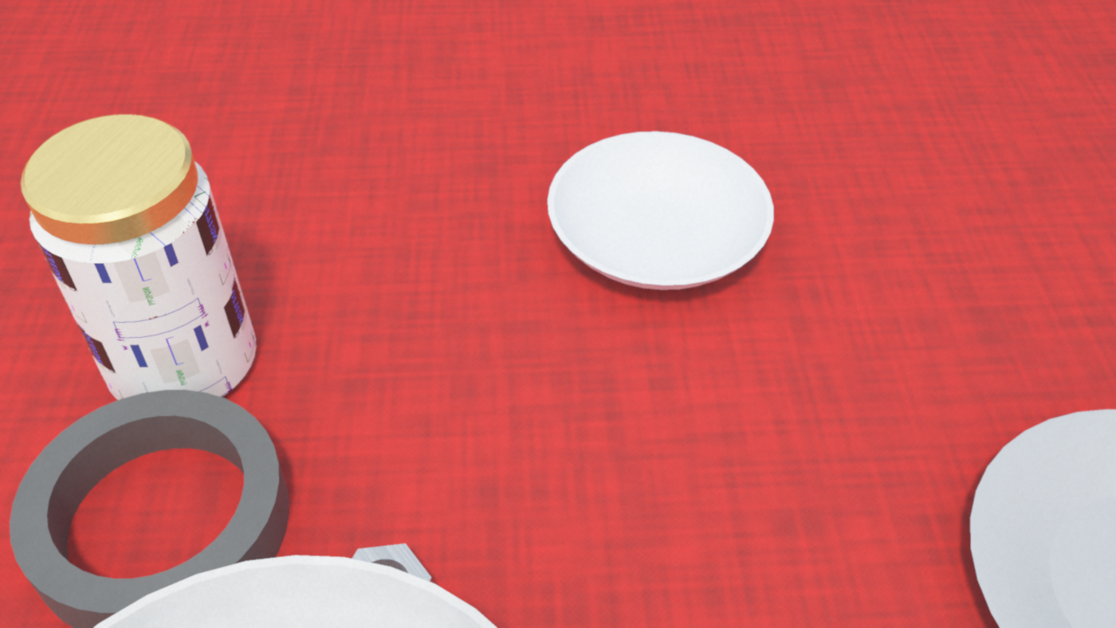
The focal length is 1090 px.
<question>Which is at a greater distance from the camera, the bowl at (660,209) or the jar at (140,256)?</question>
<answer>bowl</answer>
<question>Which is at a greater distance from the camera, the point at (847,425) or the point at (1066,225)?</question>
<answer>point at (1066,225)</answer>
<question>Which is at a greater distance from the camera, the point at (581,104) or the point at (97,616)?</question>
<answer>point at (581,104)</answer>
<question>Which is at a greater distance from the camera, the point at (444,612) or the point at (850,453)?</question>
<answer>point at (850,453)</answer>
<question>Estimate the camera's range to the point at (744,249). Measure in centimeters. Just the number.</question>
<answer>54.3</answer>
